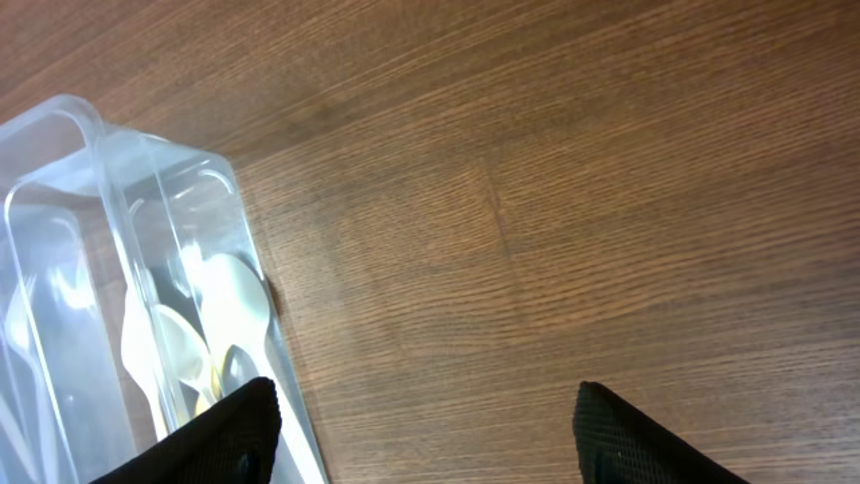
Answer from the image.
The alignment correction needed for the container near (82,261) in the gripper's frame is 266 millimeters to the left and 81 millimeters down.
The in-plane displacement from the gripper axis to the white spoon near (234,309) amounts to 124 millimeters to the left and 85 millimeters down.
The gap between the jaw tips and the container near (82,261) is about 356 millimeters.
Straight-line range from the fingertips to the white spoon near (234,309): 222 millimeters.
